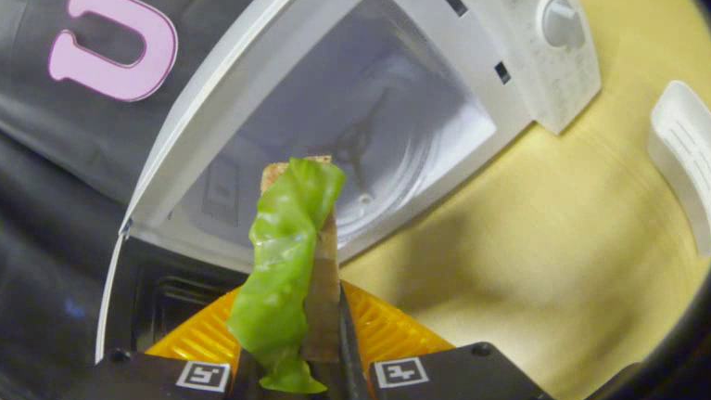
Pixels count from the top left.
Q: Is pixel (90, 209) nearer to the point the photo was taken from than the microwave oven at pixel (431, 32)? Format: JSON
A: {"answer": false}
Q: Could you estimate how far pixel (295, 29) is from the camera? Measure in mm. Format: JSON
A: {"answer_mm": 133}
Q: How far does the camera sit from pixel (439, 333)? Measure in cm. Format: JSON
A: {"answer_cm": 25.6}
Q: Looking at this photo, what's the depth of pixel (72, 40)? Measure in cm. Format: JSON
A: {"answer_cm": 29.3}
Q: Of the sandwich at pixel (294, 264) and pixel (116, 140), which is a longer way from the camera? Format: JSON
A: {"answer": "pixel (116, 140)"}
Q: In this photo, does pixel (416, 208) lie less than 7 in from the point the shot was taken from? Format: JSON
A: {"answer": false}
